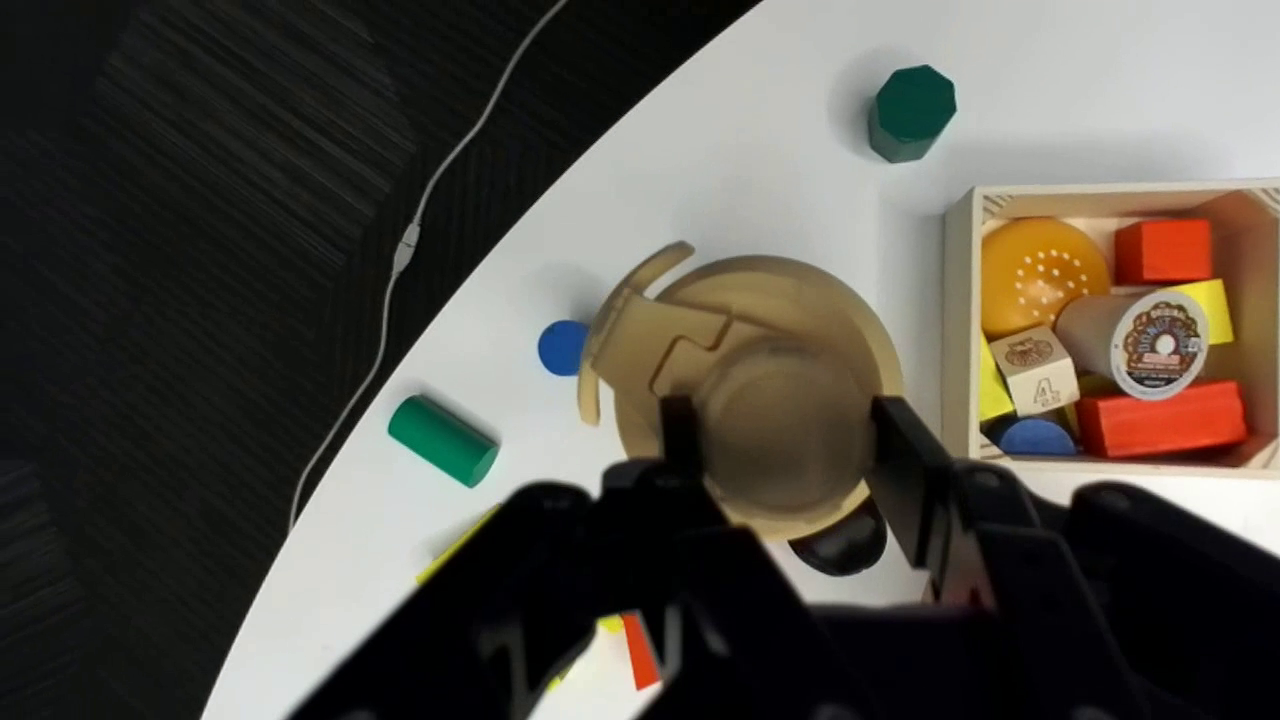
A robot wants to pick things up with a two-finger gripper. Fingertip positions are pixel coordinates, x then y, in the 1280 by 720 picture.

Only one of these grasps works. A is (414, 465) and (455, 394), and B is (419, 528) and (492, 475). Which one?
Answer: A

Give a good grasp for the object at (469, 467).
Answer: [[427, 473], [468, 402]]

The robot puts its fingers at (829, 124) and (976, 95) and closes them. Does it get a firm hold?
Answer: Yes

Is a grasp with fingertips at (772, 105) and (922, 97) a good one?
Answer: No

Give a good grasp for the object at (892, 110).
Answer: [[854, 95], [952, 151]]

